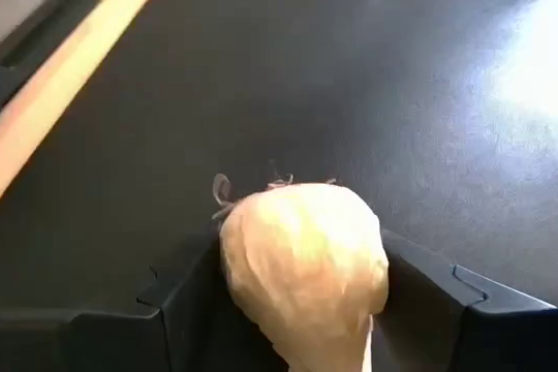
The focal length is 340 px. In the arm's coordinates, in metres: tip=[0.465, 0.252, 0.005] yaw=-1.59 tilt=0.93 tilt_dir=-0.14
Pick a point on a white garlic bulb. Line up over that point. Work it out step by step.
White garlic bulb: at (304, 262)
Going straight down, the gripper lands at: (300, 243)
Gap right in the image: about -0.006 m
Gap up in the image: about -0.016 m
Image right, in the arm's axes = (cos(yaw), sin(yaw)) = (cos(-1.59), sin(-1.59)) = (-0.019, -1.000)
Image up, in the arm's axes = (-sin(yaw), cos(yaw)) = (1.000, -0.019)
Move = gap right * image right + gap up * image up = -0.006 * (-0.019, -1.000) + (-0.016) * (1.000, -0.019) = (-0.016, 0.006) m
Goal = tip + move = (0.465, 0.252) + (-0.016, 0.006) = (0.449, 0.258) m
Length of the move = sqrt((-0.016)^2 + 0.006^2) = 0.017 m
Lined up already (within 0.02 m)? 0.017 < 0.02, so yes
